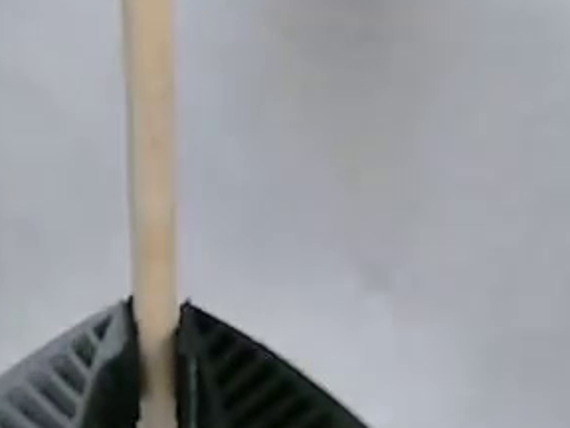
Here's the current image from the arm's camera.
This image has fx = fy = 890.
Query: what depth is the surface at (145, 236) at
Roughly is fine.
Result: The depth of the surface at (145, 236) is 12cm.
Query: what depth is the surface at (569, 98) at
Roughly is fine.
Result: The depth of the surface at (569, 98) is 21cm.
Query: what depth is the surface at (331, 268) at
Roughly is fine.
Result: The depth of the surface at (331, 268) is 23cm.
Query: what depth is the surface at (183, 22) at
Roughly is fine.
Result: The depth of the surface at (183, 22) is 20cm.
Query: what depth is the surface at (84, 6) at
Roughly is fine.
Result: The depth of the surface at (84, 6) is 20cm.
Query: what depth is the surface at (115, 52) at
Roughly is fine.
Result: The depth of the surface at (115, 52) is 21cm.
